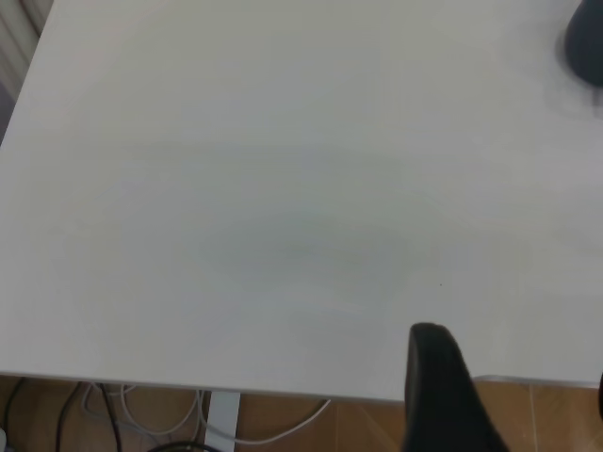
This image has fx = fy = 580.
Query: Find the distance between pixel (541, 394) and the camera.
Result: Pixel (541, 394) sits about 119.7 centimeters away.
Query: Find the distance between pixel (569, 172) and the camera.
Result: Pixel (569, 172) sits about 52.8 centimeters away.
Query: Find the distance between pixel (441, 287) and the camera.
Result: Pixel (441, 287) sits about 47.9 centimeters away.
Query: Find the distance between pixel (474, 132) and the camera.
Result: Pixel (474, 132) sits about 54.8 centimeters away.
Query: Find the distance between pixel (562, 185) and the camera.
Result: Pixel (562, 185) sits about 52.2 centimeters away.
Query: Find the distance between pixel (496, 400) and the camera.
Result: Pixel (496, 400) sits about 118.7 centimeters away.
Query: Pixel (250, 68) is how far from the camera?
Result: Somewhere near 58.4 centimeters.
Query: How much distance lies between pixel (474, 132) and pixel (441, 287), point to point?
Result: 16.4 centimeters or so.
